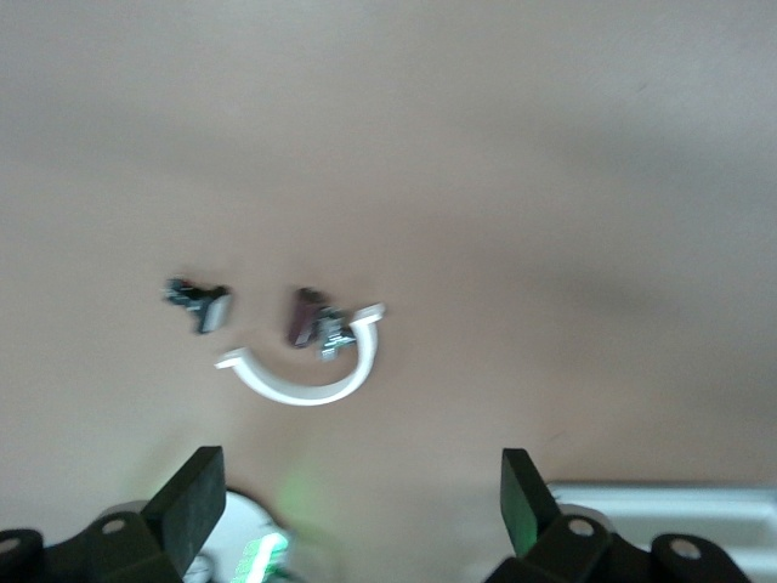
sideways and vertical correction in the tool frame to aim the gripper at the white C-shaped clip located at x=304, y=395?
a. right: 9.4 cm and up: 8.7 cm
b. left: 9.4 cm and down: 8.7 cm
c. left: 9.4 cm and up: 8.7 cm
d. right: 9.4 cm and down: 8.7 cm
b. left: 9.4 cm and down: 8.7 cm

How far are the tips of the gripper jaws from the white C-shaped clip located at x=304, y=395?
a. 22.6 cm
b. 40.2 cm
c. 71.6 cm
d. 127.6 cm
b. 40.2 cm

